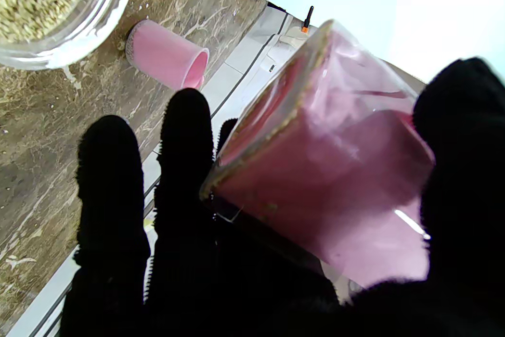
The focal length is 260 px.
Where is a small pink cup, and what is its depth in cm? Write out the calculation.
Position in the image: (166, 60)
Edges: (155, 79), (177, 35)
Size in pixels = sqrt((177 - 155)**2 + (79 - 35)**2) = 49 px
Actual size ~ 5.6 cm
Depth = focal length * actual size / size in pixels = 260 * 5.6 / 49 = 29.7 cm
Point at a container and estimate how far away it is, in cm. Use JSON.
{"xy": [329, 182], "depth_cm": 6.9}
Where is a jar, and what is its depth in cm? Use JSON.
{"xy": [35, 28], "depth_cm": 18.6}
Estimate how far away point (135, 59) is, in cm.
30.0
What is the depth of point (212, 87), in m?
0.903
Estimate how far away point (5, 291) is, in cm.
33.4
